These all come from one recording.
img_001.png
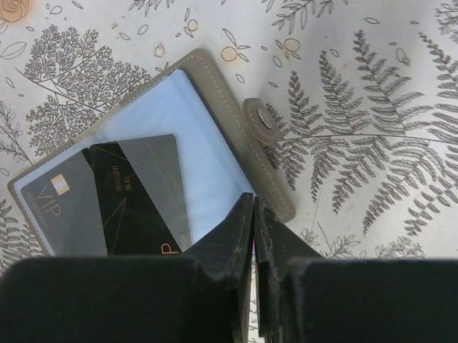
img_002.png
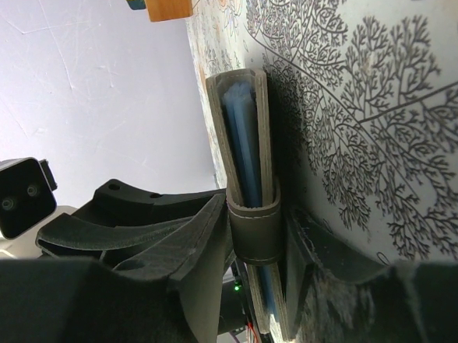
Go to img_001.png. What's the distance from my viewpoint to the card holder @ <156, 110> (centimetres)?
17.9 centimetres.
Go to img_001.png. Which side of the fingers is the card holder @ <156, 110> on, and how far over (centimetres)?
5.2 centimetres to the left.
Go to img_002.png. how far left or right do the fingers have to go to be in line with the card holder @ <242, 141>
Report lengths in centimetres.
0.4 centimetres to the left.
